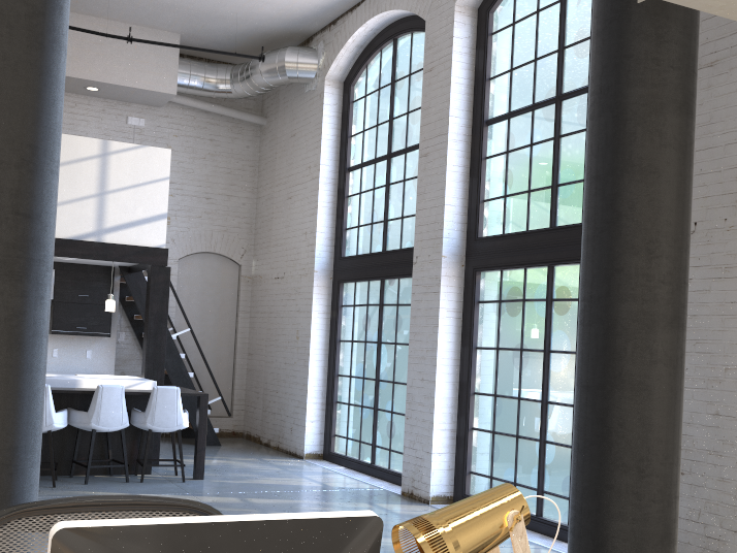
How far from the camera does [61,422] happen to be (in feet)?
27.6

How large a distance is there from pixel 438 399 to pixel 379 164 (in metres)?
3.29

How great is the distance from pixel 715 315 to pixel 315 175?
21.9 feet

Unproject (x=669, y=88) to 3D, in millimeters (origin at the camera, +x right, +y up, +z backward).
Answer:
(1456, 910, -4492)

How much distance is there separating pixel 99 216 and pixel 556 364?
5.15 m

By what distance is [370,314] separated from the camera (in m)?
10.6

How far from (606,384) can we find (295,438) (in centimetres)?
746

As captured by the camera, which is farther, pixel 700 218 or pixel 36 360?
pixel 700 218

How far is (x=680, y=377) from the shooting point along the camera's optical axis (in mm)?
4476

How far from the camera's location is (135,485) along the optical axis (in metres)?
8.60

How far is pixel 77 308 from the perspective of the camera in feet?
37.9

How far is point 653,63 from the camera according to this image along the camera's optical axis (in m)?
4.49

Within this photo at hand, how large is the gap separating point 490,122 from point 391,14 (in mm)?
2335

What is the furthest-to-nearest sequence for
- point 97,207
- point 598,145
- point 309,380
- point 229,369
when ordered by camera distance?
point 229,369 > point 309,380 > point 97,207 > point 598,145

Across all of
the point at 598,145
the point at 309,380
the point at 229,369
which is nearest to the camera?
the point at 598,145

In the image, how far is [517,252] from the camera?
8002 mm

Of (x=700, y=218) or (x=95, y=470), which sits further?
(x=95, y=470)

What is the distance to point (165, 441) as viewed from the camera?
1228cm

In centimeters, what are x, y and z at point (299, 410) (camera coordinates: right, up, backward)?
(-86, -167, -1139)

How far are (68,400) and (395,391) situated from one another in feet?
11.1

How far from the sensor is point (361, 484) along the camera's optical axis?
9450 millimetres

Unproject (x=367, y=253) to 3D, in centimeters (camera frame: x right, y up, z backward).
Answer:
(-1, 27, -1064)

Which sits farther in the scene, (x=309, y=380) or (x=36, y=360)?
(x=309, y=380)
